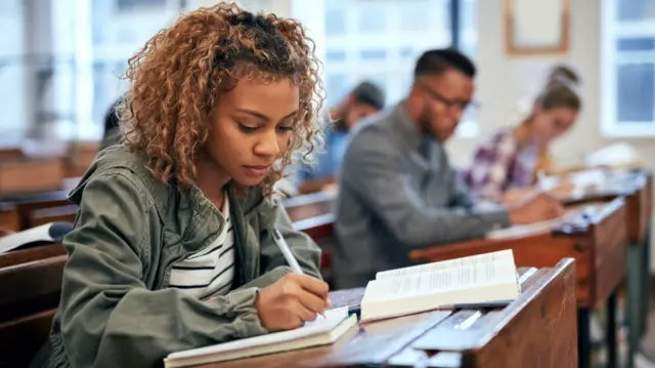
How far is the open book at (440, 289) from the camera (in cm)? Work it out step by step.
Edges: (362, 298), (517, 272)
Real size ≈ 24.8 cm
Apparent size = √((517 − 362)² + (298 − 272)²) = 157 px
Focal length ≈ 1000 px
Distance from the camera = focal length × real size / apparent size = 1000 × 24.8 / 157 = 158.0 cm
